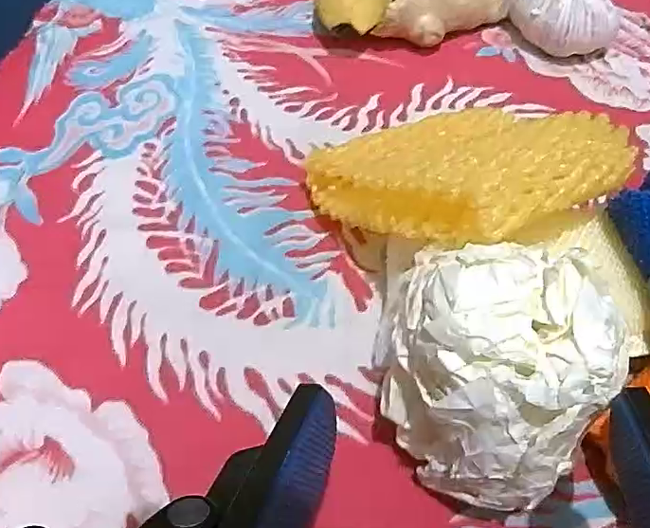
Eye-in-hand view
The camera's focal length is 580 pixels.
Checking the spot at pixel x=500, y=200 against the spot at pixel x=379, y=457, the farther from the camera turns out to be the spot at pixel x=379, y=457.
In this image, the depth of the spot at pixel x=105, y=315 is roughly 17.5 cm.
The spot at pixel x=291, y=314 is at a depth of 17.6 cm.
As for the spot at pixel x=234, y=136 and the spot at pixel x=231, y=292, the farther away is the spot at pixel x=234, y=136.
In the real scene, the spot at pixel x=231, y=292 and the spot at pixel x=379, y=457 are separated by 6.7 cm, point to point.
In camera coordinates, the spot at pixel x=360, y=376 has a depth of 16.4 cm.
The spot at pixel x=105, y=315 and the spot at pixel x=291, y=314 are 5.9 cm apart.
